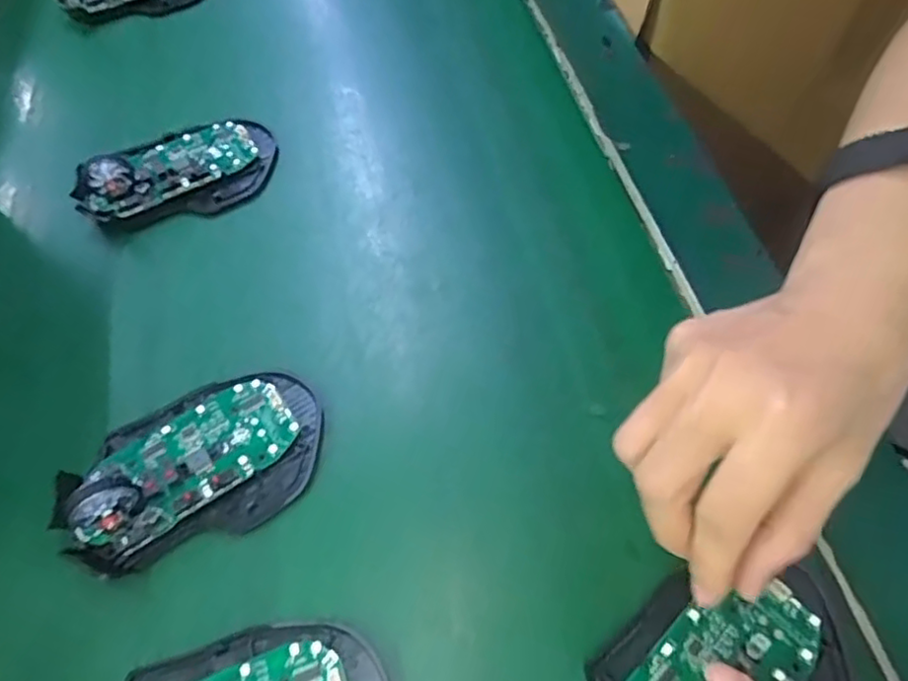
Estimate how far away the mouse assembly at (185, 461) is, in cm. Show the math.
Opposite edges: (49, 528), (314, 396)
Physical span ≈ 13.0 cm
Span in pixels = √((314 - 49)² + (528 - 396)²) = 296 px
Focal length ≈ 630 px
Distance from the camera = focal length × physical span / span in pixels = 630 × 13.0 / 296 = 27.7 cm
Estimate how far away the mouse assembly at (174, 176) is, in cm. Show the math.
Opposite edges: (75, 207), (278, 150)
Physical span ≈ 12.7 cm
Span in pixels = √((278 - 75)² + (207 - 150)²) = 211 px
Distance from the camera = focal length × physical span / span in pixels = 630 × 12.7 / 211 = 37.9 cm
